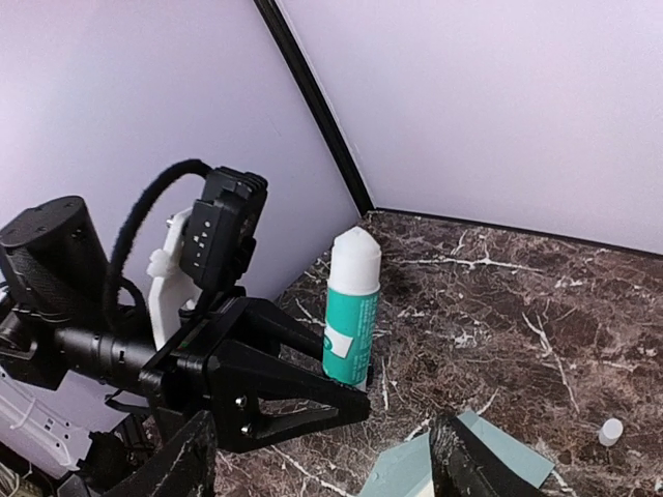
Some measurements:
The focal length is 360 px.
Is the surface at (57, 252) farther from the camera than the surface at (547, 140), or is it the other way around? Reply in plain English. the surface at (547, 140)
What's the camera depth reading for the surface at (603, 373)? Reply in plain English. 31.0 centimeters from the camera.
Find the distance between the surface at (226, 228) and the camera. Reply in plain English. Maybe 14.2 centimeters.
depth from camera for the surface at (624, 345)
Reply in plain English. Approximately 31.8 centimeters.
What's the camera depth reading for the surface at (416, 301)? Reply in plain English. Somewhere near 55.5 centimeters.
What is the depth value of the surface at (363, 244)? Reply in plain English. Around 14.6 centimeters.
